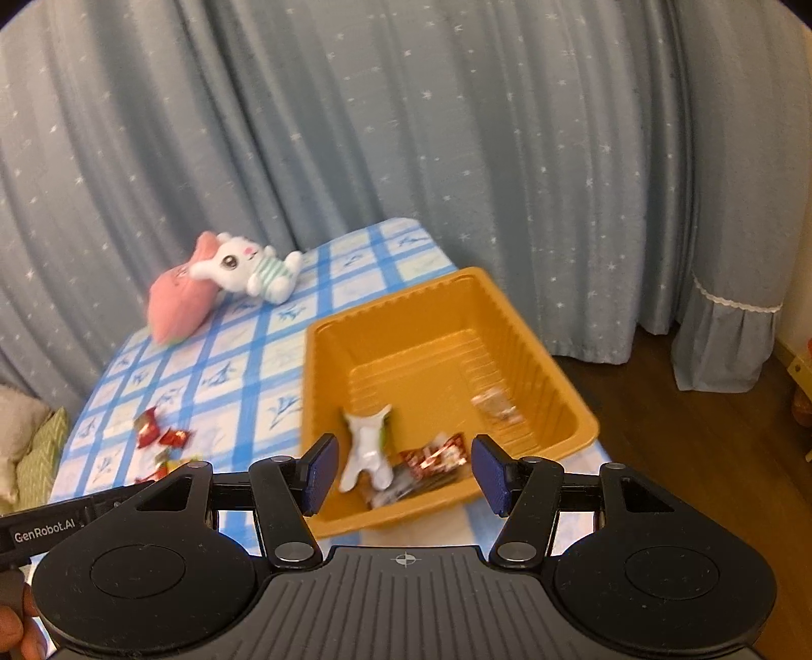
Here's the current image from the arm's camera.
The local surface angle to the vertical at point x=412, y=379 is 89°.
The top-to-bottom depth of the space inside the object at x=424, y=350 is 7 cm.
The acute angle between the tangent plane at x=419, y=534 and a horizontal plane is 0°.
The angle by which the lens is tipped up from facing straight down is 55°.
